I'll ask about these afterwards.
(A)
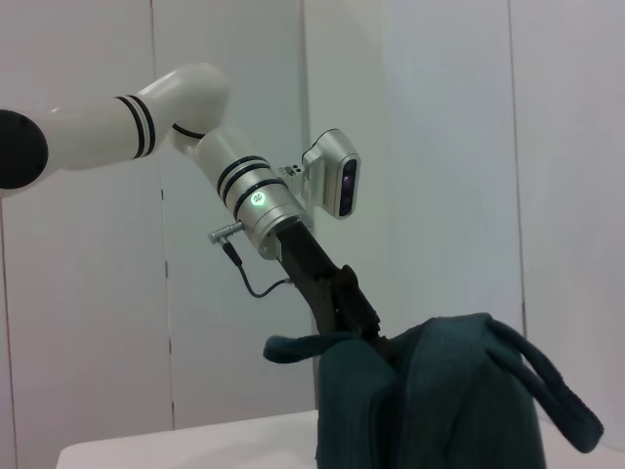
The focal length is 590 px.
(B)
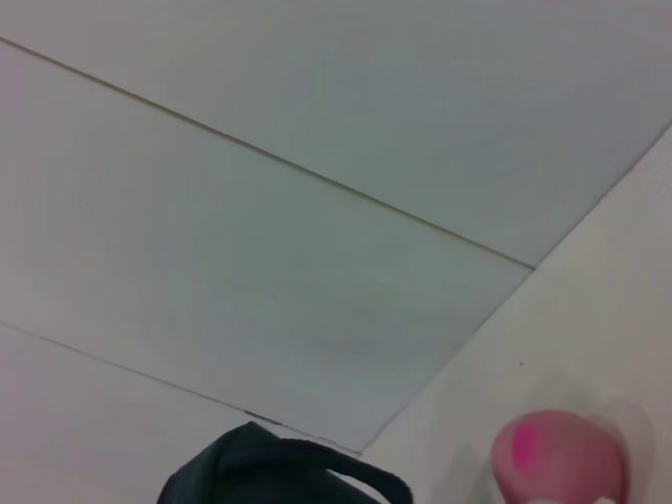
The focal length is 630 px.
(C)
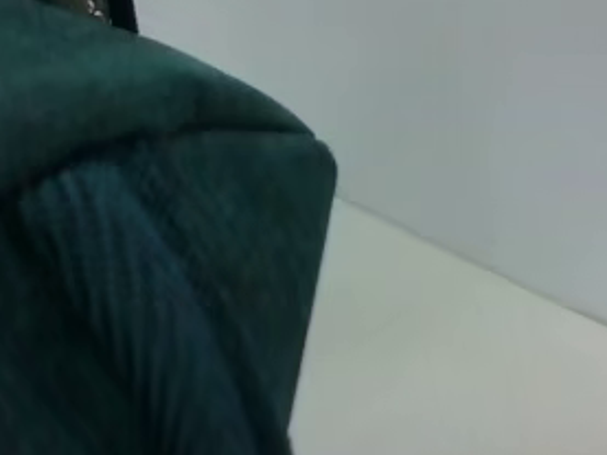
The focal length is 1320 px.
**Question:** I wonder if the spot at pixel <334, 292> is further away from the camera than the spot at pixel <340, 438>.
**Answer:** yep

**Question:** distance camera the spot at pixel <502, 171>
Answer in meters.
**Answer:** 0.40

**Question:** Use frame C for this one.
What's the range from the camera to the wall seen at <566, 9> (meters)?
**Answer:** 0.36

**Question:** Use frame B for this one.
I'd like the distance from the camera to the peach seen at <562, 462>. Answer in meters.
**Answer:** 0.28

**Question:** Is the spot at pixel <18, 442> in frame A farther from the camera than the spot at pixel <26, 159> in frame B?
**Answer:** yep

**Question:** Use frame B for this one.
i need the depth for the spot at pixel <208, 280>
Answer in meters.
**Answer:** 0.55

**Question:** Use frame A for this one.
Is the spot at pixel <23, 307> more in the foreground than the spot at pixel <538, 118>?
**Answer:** nope

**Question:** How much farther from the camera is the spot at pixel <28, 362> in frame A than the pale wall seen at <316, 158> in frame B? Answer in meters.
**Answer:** 0.96

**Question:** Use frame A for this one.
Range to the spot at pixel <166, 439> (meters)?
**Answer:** 0.72

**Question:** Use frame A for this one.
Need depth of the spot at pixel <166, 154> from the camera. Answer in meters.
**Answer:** 1.44

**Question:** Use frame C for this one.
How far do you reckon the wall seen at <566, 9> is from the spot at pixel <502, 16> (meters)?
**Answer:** 0.02

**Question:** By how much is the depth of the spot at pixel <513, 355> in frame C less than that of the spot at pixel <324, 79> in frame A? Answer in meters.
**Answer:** 0.92

